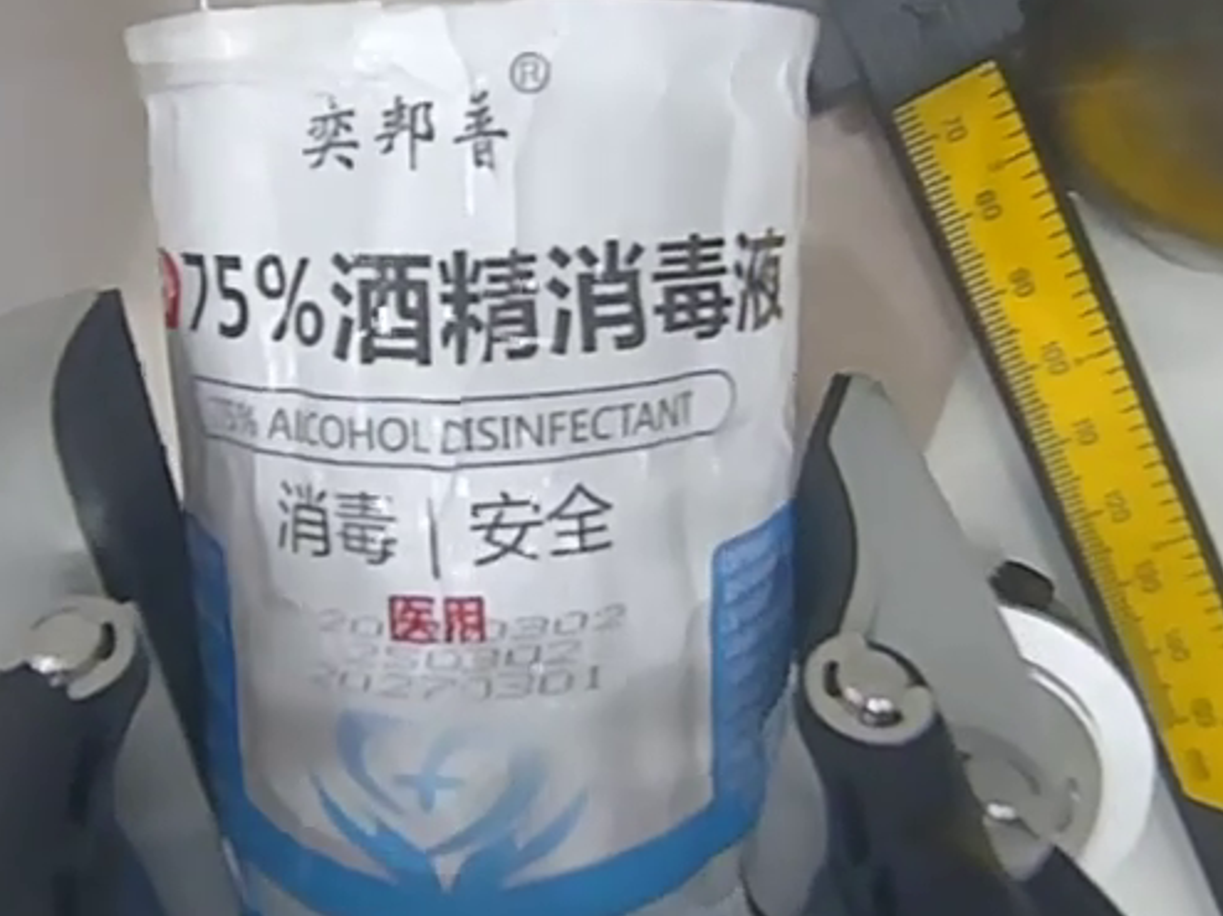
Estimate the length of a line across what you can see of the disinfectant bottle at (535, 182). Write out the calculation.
Actual size ~ 5.3 cm
Opposite edges: (149, 167), (802, 193)
Size in pixels = sqrt((802 - 149)**2 + (193 - 167)**2) = 654 px
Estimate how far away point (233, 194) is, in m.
0.09
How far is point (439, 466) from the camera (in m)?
0.09
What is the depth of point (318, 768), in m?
0.10
